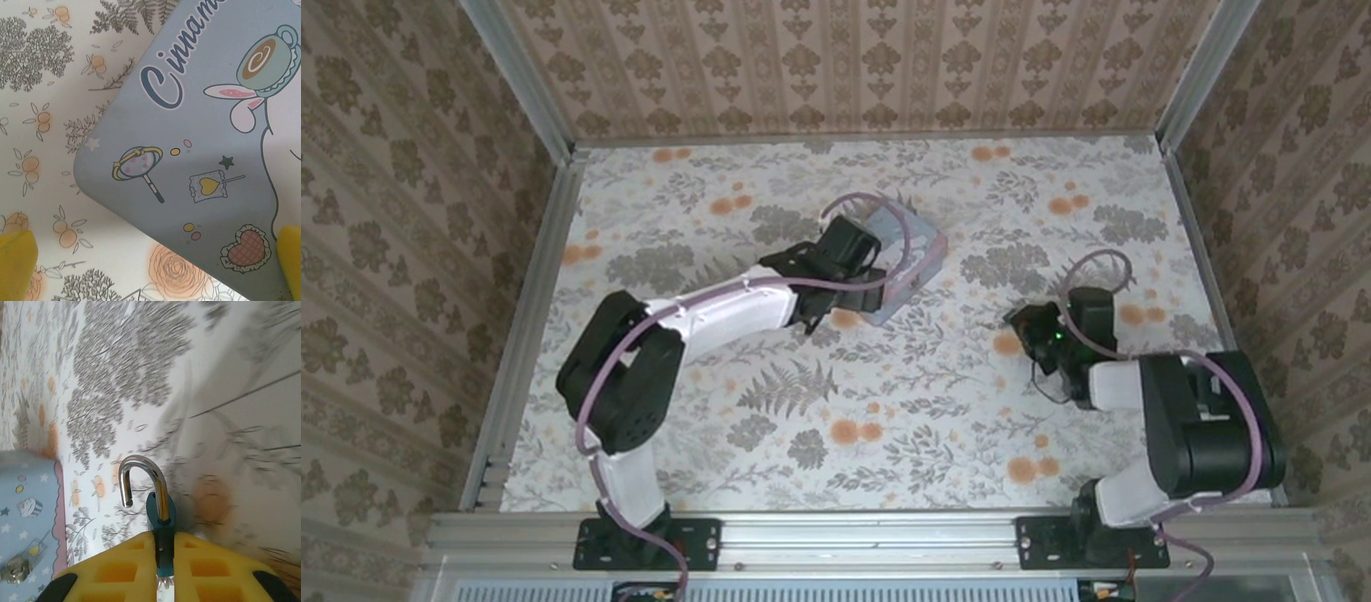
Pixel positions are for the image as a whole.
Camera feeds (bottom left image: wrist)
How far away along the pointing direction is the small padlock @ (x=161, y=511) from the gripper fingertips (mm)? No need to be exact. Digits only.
7
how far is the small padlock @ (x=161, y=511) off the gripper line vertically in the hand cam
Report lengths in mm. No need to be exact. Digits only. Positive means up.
10
